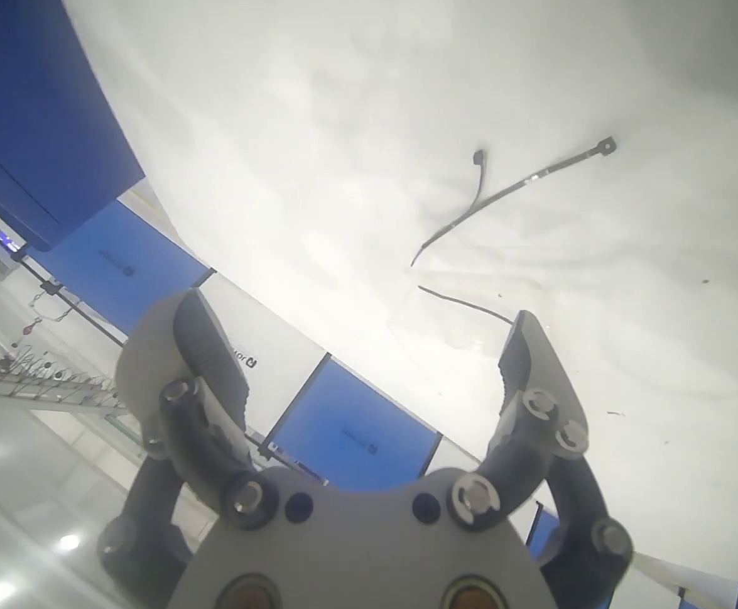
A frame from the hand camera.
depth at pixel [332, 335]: 465 millimeters
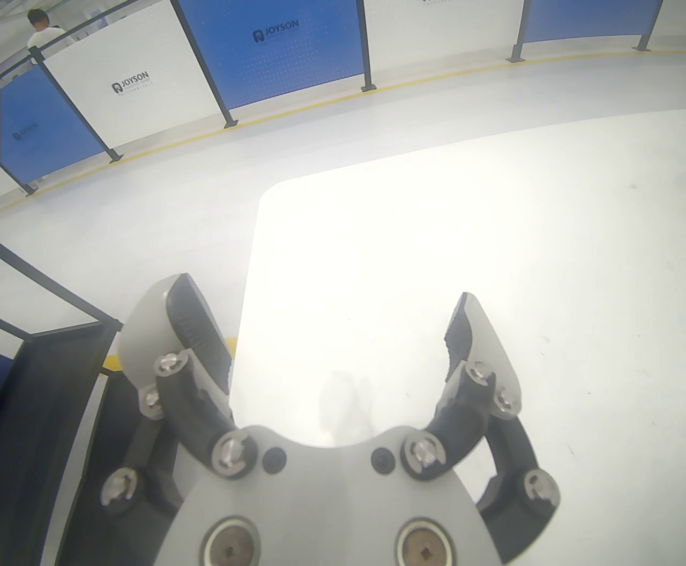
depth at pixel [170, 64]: 2035 millimeters
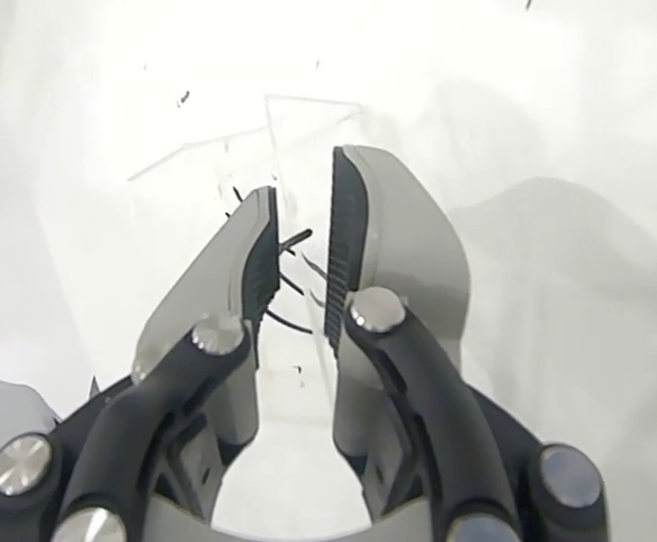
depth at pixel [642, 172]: 123 millimeters
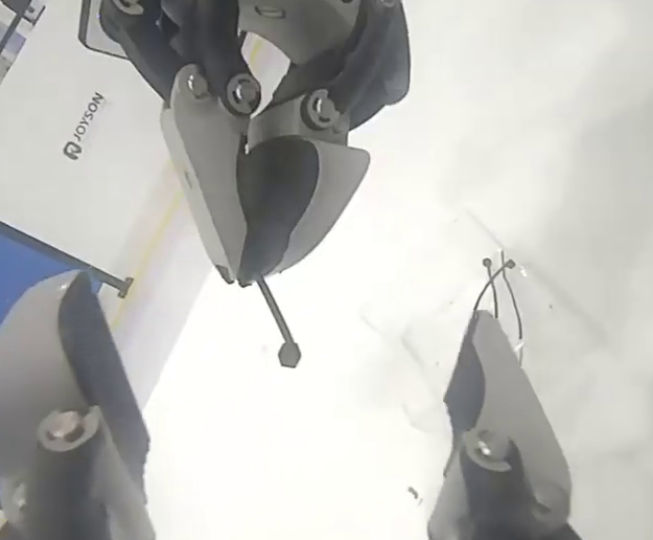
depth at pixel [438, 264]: 354 millimeters
